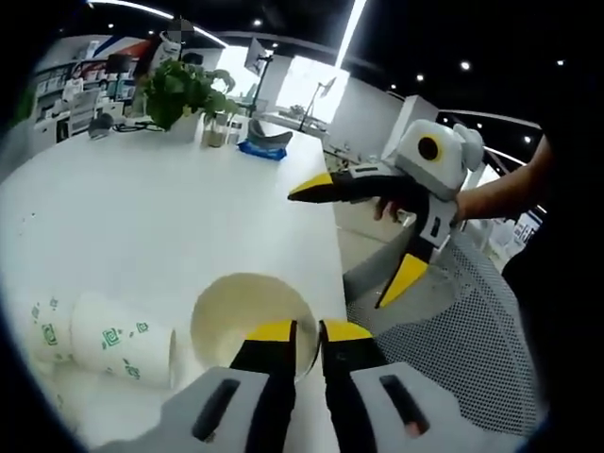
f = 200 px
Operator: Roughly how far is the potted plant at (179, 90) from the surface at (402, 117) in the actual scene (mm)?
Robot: roughly 5217 mm
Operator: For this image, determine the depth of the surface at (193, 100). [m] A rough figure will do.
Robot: 0.47 m, roughly.
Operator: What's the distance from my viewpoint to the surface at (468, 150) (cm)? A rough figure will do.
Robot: Depth: 14 cm.
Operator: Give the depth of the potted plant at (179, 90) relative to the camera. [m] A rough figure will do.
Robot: Roughly 0.40 m.
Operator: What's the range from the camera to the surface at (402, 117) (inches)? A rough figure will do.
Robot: 162 in from the camera.
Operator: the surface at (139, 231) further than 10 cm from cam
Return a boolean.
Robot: true
